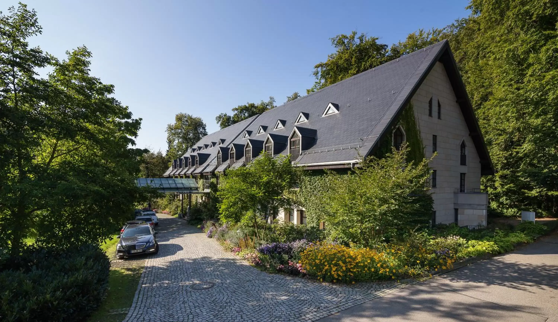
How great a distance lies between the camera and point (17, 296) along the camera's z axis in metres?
5.75

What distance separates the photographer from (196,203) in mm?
31453

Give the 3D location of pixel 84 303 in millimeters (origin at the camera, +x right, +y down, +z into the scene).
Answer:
(-4819, 3529, 6492)

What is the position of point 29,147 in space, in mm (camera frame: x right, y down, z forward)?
(-7600, -400, 7984)

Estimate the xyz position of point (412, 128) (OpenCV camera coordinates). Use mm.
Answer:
(7721, -1856, 15156)

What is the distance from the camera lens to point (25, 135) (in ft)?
25.0

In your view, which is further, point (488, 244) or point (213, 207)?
point (213, 207)

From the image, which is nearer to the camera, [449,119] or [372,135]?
[372,135]

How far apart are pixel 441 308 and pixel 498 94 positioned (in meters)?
23.1

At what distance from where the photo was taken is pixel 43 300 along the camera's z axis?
18.6 ft

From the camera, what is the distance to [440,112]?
1739 centimetres

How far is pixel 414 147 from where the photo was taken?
15.2 m

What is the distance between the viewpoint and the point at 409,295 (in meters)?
7.61

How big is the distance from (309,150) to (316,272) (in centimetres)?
887

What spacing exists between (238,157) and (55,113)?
1639cm

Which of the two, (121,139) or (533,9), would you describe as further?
(533,9)

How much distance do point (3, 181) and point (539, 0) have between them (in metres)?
29.5

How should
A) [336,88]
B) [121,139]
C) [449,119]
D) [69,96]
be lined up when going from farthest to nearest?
[336,88]
[449,119]
[121,139]
[69,96]

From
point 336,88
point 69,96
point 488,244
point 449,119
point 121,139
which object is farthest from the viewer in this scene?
point 336,88

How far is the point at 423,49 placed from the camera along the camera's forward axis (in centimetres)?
1773

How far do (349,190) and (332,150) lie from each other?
4716 mm

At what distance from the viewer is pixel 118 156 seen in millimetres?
13906

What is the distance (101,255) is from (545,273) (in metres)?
15.2
